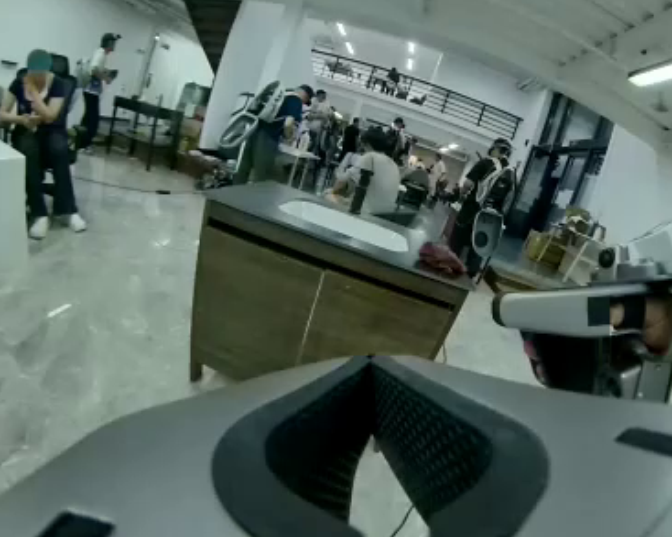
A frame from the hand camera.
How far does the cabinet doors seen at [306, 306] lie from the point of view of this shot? 82.2 centimeters
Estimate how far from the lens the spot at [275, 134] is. 274.6 centimeters
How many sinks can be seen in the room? One sink.
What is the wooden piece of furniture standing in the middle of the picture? It is a wooden vanity cabinet with a white sink set into its dark top.
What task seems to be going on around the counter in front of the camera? Possibly tidying or wiping the sink counter, but it's not clear.
